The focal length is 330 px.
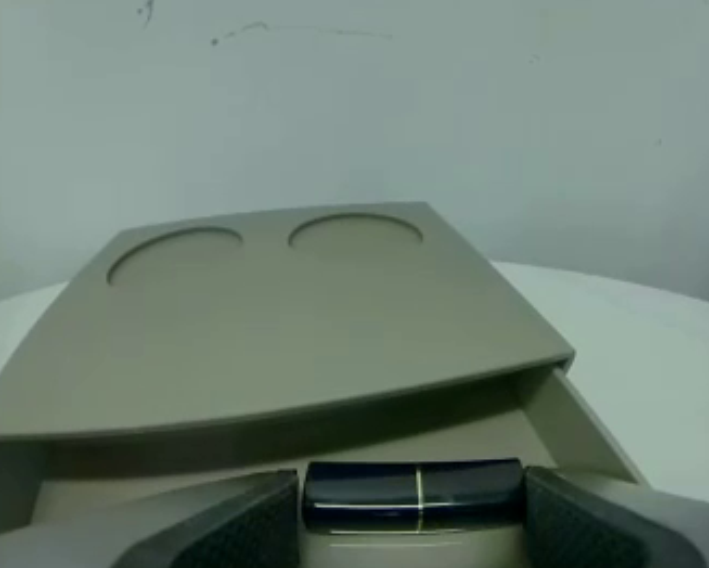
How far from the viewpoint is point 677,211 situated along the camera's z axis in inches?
11.63

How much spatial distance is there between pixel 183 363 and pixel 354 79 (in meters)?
0.236

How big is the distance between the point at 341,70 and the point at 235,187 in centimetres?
12.9

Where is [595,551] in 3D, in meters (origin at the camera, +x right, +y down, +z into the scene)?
(0.045, 0.052, 0.040)

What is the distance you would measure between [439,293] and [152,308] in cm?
13.5

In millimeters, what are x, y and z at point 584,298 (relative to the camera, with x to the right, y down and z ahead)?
(192, 9, 232)

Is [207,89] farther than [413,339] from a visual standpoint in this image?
Yes

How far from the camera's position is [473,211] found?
0.296m

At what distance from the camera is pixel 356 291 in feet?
0.494

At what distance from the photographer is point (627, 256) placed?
12.85 inches

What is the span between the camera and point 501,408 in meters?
0.130

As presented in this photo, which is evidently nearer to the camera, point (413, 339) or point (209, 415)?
point (209, 415)

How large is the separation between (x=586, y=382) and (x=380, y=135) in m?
0.240

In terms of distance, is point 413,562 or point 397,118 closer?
point 413,562

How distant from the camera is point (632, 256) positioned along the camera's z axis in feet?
1.069

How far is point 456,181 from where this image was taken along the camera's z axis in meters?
0.282

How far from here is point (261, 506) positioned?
0.209 feet
